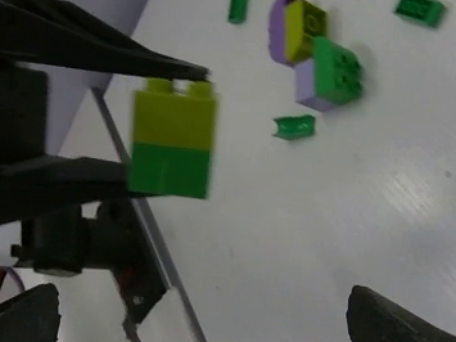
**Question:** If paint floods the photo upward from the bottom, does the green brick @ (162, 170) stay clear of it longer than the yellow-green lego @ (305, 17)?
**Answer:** no

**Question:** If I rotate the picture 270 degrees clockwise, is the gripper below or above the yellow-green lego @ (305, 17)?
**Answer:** below

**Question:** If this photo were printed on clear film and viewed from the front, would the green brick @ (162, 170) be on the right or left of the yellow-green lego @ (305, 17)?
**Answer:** left

